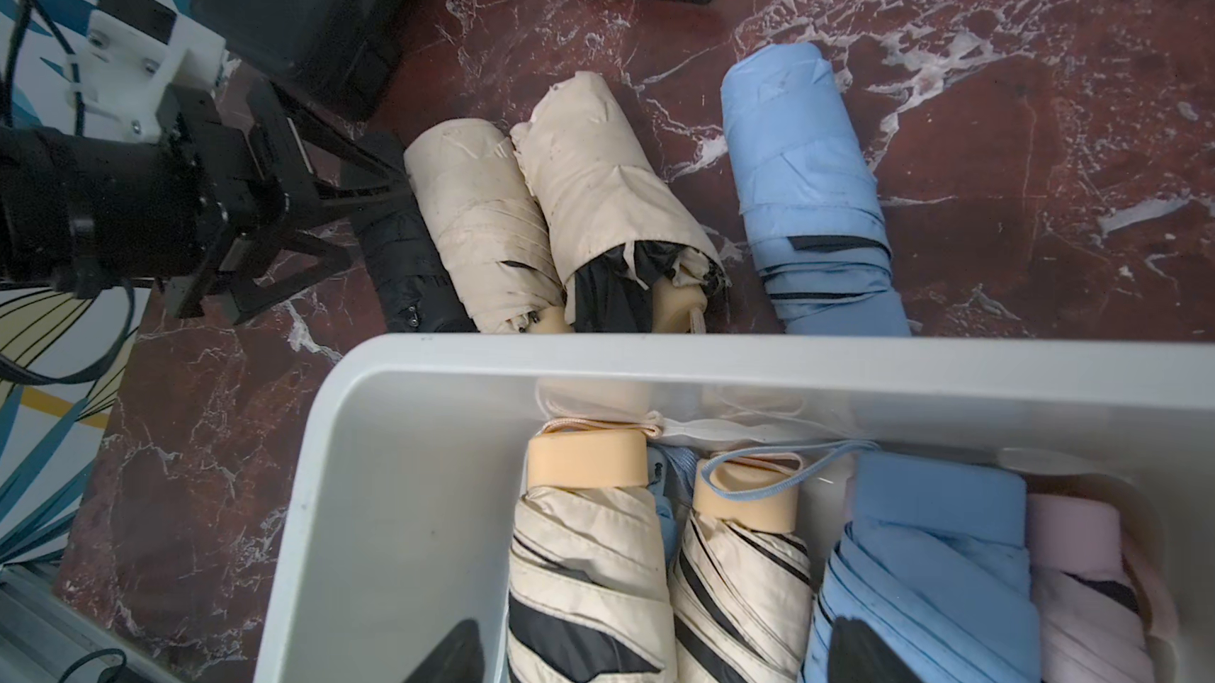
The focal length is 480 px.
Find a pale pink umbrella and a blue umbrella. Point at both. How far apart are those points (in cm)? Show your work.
Pale pink umbrella: at (1094, 637), depth ≈ 15.0 cm
Blue umbrella: at (806, 188), depth ≈ 22.9 cm
Gap in the image plane ≈ 17.3 cm
Depth gap = 22.9 − 15.0 = 7.9 cm
Straight-line distance = √(gap in the image plane² + depth gap²) = √(17.3² + 7.9²) = 19.0 cm
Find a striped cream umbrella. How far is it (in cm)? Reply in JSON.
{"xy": [584, 599], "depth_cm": 18.3}
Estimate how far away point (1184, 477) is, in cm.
15.1
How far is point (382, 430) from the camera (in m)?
0.169
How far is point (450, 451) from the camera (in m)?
0.199
